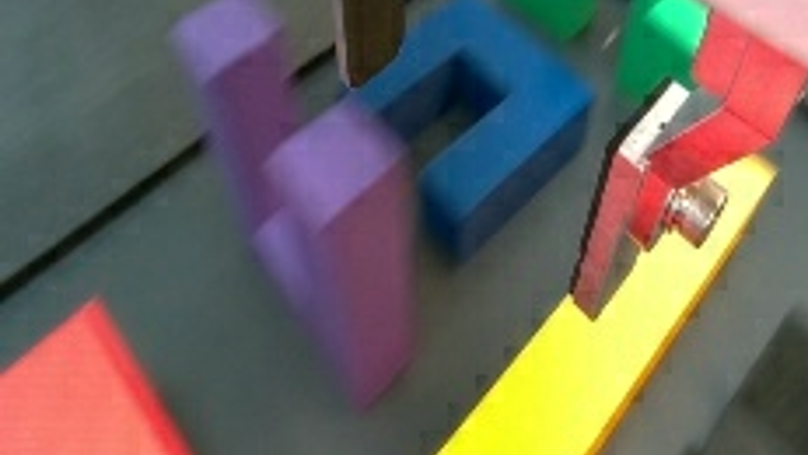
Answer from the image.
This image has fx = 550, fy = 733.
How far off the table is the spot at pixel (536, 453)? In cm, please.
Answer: 3.7 centimeters
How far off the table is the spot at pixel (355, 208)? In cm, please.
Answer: 9.5 centimeters
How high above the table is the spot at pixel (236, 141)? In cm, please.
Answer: 7.3 centimeters
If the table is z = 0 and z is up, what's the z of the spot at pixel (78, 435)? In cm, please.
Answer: 5.4 centimeters
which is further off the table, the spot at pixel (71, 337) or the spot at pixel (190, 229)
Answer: The spot at pixel (71, 337)
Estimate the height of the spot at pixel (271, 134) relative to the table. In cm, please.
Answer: 6.7 centimeters
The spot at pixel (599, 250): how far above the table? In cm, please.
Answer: 12.5 centimeters
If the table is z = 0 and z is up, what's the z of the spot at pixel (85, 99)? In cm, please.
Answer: 3.7 centimeters
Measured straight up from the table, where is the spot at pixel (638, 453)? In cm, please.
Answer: 0.0 centimeters
